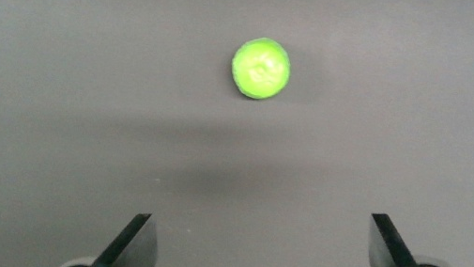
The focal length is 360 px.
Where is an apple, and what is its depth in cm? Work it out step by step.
Pixel: (261, 68)
Edge pixels: (248, 41), (274, 95)
Size in the image = sqrt((274 - 248)^2 + (95 - 41)^2) = 60 px
Actual size ≈ 7.1 cm
Distance = focal length * actual size / size in the image = 360 * 7.1 / 60 = 42.6 cm
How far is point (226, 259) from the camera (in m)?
0.530
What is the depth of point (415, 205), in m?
0.528
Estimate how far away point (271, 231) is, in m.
0.526
